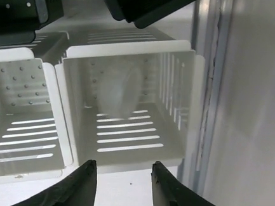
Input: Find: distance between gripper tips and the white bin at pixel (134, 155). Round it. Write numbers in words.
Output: Three centimetres.
